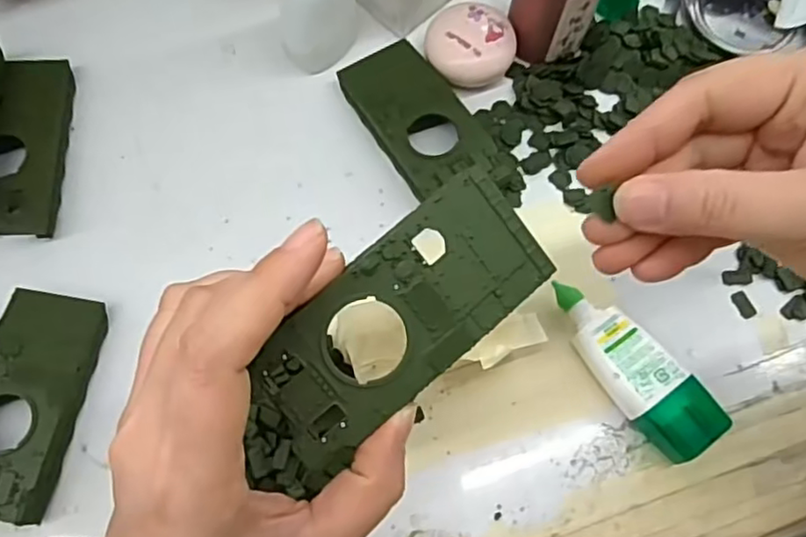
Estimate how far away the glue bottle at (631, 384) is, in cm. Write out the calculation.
Endpoints: (551, 283), (717, 441)
Physical span ≈ 10.8 cm
Span in the image = √((717 − 551)² + (441 − 283)²) = 229 px
Focal length ≈ 640 px
Distance from the camera = focal length × physical span / span in the image = 640 × 10.8 / 229 = 30.2 cm
